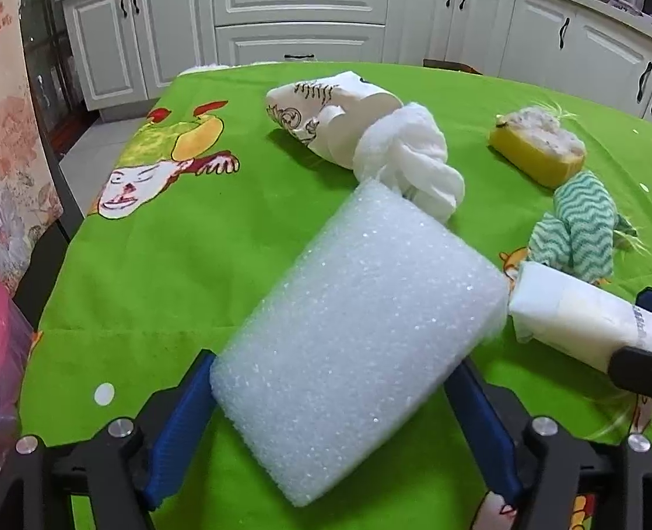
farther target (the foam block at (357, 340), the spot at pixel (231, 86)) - the spot at pixel (231, 86)
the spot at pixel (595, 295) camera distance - 11.6cm
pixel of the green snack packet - not in frame
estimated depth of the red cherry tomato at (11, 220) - not in frame
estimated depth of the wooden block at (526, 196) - not in this picture
